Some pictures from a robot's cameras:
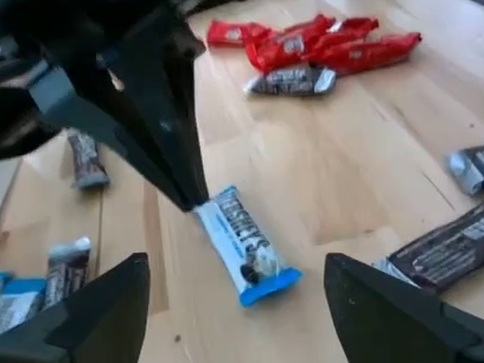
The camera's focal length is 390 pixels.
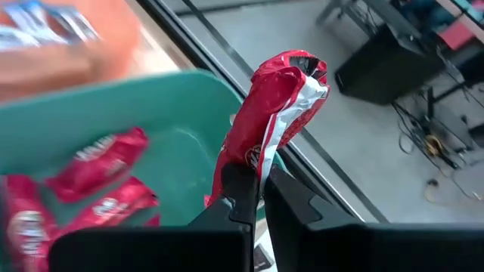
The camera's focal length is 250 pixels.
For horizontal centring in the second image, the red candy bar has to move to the right.
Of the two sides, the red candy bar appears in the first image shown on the right.
